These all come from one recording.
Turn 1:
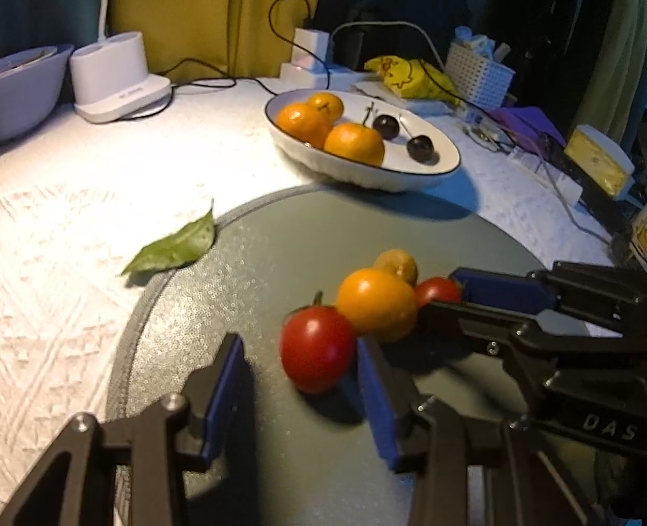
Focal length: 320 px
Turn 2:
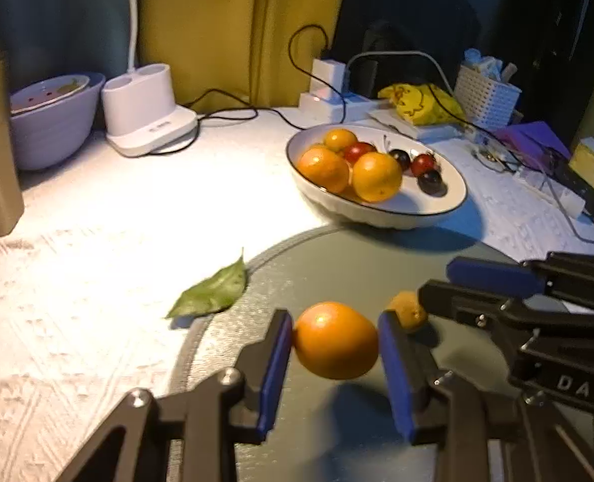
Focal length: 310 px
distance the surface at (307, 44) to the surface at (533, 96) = 93.2 centimeters
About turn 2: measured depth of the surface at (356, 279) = 20.3 centimeters
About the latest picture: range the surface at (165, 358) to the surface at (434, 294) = 14.6 centimeters
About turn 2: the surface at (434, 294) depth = 14.0 centimeters
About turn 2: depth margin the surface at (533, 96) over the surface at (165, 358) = 61.0 centimeters
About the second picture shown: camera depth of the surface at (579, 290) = 11.0 centimeters
